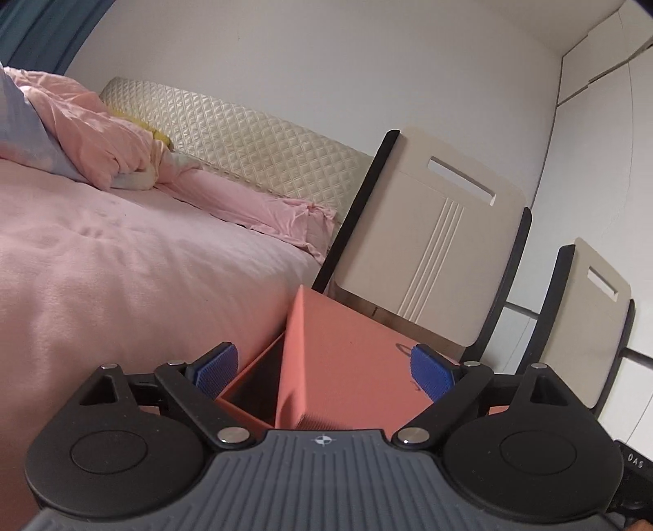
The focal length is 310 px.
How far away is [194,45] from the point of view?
133.3 centimetres

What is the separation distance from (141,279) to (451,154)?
0.549 m

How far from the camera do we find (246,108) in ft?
4.166

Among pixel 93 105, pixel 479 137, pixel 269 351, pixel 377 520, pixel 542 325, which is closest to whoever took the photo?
pixel 377 520

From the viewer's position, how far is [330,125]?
4.382ft

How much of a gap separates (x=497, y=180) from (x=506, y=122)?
1184 millimetres

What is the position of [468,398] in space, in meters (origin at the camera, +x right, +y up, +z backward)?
(0.040, -0.034, -0.073)

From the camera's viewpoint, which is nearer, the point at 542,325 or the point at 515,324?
the point at 542,325

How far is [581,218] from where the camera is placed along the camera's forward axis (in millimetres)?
867

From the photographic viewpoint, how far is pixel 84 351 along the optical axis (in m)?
0.090

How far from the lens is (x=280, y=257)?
562mm

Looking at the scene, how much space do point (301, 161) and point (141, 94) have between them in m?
1.082

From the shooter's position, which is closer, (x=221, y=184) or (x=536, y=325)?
(x=536, y=325)

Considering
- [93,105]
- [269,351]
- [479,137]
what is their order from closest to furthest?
1. [269,351]
2. [93,105]
3. [479,137]

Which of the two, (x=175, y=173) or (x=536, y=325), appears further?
(x=175, y=173)

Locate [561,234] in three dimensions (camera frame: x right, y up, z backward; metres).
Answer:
(0.996, 0.165, -0.982)

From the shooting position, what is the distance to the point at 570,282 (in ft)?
1.620

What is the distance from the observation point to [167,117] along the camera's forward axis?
4.207ft

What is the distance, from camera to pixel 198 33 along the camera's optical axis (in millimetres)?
1327

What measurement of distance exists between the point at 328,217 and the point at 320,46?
100.5 centimetres

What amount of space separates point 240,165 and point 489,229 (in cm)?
108.5

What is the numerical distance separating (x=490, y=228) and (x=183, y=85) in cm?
169.5

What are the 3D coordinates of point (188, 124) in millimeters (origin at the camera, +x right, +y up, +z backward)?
(-666, 738, -1276)
